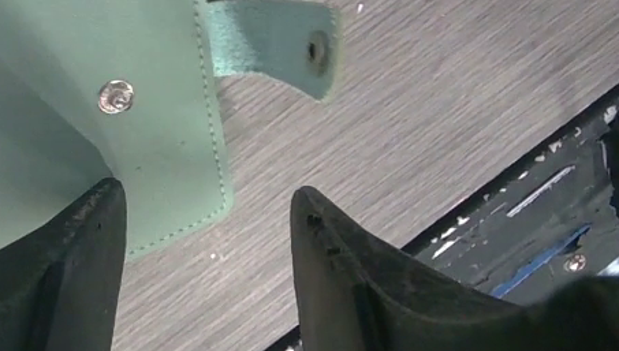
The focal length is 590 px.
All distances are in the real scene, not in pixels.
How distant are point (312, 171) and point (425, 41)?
0.06 metres

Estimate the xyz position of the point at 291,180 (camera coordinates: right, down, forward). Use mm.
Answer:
(-7, 2, 199)

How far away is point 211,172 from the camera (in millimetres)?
159

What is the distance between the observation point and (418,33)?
19.7 centimetres

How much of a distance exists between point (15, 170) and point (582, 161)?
0.25 metres

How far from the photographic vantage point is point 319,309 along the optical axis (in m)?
0.11

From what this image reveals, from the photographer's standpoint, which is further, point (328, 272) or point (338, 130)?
point (338, 130)

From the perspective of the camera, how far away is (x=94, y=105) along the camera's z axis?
12.9cm

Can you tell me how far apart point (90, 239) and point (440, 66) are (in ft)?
0.47

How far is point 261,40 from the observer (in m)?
0.15

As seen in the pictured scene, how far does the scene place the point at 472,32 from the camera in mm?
209

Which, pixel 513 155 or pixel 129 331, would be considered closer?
pixel 129 331

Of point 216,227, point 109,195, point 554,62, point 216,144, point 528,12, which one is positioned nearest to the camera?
point 109,195

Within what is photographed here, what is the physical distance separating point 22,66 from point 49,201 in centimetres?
3.7

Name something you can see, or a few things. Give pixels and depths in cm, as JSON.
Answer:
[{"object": "card holder", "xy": [18, 22], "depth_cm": 11.0}]

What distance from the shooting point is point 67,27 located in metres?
0.12

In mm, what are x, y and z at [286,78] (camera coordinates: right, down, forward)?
(-6, -23, 141)

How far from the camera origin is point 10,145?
12.4 centimetres
